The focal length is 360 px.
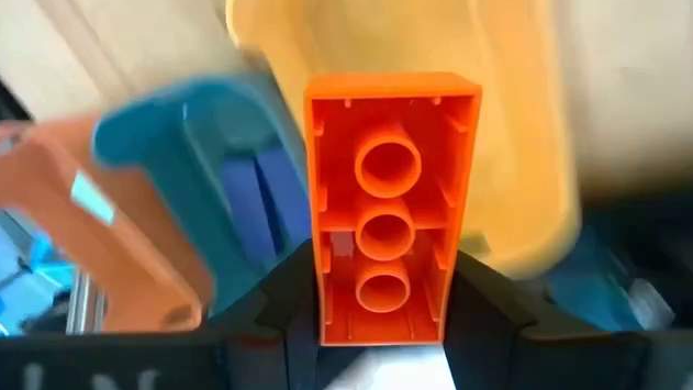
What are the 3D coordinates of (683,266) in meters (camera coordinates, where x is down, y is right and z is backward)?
(0.032, 0.149, -0.157)

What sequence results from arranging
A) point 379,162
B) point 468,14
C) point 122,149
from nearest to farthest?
point 379,162, point 468,14, point 122,149

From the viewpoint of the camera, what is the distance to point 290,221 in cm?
23.1

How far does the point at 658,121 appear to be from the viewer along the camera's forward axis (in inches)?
6.56

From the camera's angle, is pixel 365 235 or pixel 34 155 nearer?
pixel 365 235

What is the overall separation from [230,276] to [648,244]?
9.53 inches

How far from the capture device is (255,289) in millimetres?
70

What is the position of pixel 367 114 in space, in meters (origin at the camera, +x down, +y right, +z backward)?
(-0.018, 0.005, -0.079)

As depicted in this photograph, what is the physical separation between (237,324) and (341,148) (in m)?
0.044

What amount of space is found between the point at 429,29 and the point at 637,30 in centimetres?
8.8

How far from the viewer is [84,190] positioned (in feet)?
0.733

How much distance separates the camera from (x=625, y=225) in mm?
194

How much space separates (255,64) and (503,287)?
6.84 inches

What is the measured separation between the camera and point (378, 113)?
0.258 ft

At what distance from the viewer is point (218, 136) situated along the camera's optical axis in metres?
0.223

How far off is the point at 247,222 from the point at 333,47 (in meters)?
0.127

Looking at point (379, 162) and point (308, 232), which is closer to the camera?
point (379, 162)

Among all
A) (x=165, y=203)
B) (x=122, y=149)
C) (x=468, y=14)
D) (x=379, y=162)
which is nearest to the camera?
(x=379, y=162)

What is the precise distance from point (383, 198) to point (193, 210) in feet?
0.596

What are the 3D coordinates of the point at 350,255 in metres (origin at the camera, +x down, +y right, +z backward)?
(0.016, 0.001, -0.095)

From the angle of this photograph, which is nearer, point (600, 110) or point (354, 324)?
point (354, 324)

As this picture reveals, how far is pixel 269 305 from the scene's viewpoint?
0.063 meters

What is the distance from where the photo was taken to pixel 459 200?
2.98 inches
